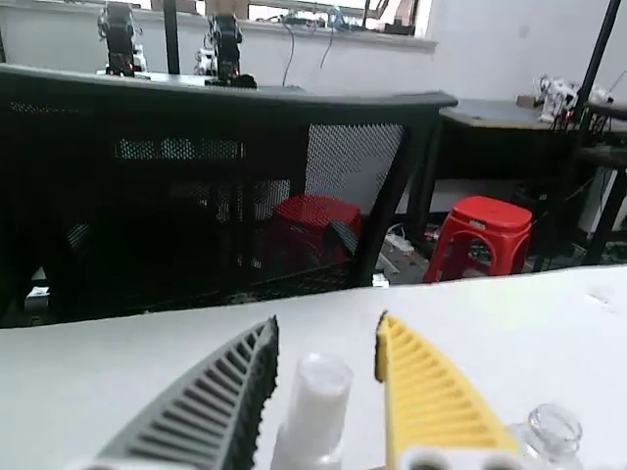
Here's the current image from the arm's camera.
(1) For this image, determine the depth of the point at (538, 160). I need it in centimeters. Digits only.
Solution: 212.7
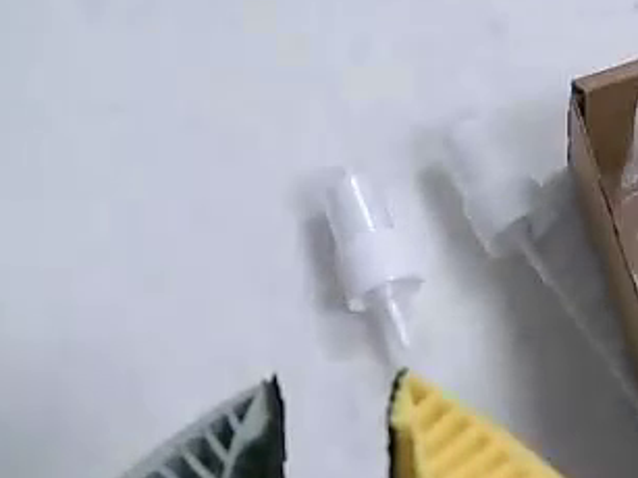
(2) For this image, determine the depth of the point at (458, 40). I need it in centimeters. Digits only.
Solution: 32.1
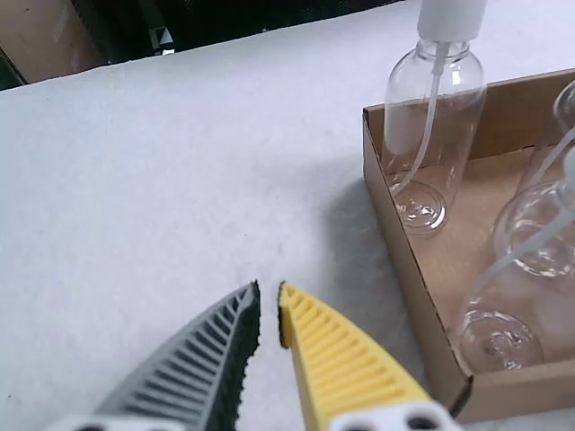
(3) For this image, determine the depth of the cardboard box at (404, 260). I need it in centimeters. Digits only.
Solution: 18.0
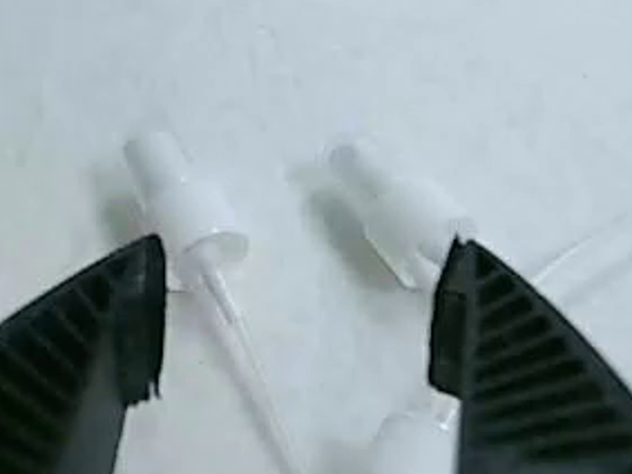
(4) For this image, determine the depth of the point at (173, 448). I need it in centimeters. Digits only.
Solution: 22.9
